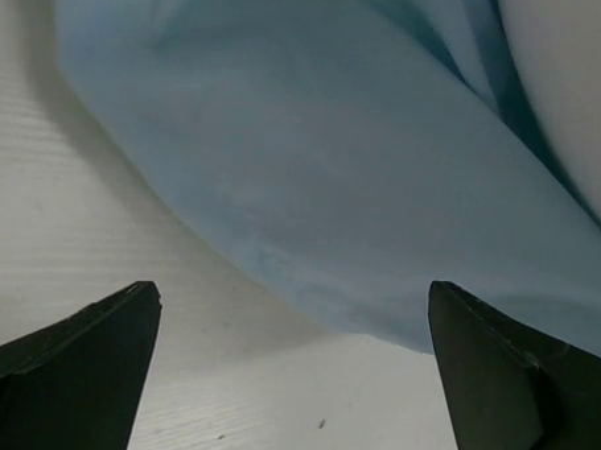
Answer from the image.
Input: Not the pixel distance, the real one: how far is pixel 282,11 from pixel 122,320? (in millimeters) Number only.
Output: 173
Input: How far off is pixel 106,29 from whoever took this picture? (in millimeters) Number only.
Output: 211
Input: depth from camera for pixel 122,320
(in millimeters) Number only.
Output: 126
